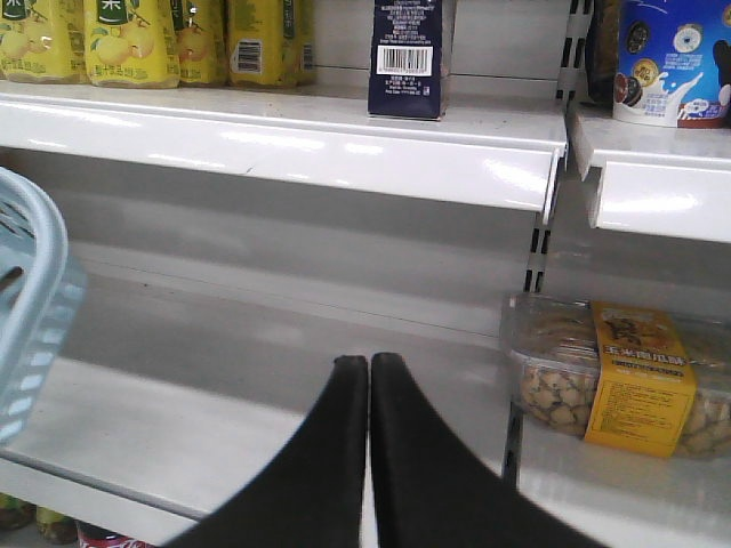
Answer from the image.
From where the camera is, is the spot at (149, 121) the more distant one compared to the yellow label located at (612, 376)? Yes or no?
No

